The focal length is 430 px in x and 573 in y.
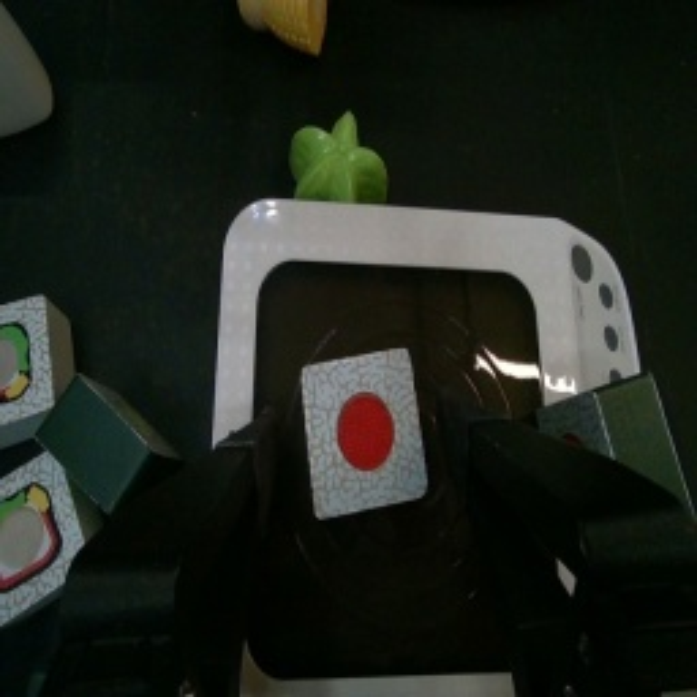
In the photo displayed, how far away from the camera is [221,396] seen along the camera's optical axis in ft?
0.536

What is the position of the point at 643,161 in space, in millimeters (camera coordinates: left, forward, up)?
(-158, 227, 77)

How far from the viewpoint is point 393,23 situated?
9.43 inches

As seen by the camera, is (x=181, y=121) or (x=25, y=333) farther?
(x=181, y=121)

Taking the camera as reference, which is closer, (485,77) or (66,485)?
(66,485)

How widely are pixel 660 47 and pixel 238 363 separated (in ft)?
0.884

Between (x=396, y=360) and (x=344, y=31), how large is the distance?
16.6 cm

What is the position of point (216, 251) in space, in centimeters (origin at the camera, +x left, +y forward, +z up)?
(6.5, 20.7, 3.6)

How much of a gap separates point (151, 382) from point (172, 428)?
0.019 meters

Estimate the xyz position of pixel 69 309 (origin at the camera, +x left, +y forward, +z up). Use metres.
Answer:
(0.130, 0.197, 0.015)

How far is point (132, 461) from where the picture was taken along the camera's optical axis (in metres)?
0.151

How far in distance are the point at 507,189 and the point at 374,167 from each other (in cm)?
7.6

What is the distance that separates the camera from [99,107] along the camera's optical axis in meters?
0.217

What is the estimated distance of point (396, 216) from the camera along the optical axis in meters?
0.183

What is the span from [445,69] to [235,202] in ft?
0.417

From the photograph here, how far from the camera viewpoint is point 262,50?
0.231 metres

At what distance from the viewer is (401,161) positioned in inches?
8.74

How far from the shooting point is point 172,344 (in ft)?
0.646

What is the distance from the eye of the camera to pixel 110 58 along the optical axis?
22.3 cm

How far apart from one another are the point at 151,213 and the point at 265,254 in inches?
2.92

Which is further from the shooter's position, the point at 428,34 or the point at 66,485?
the point at 428,34
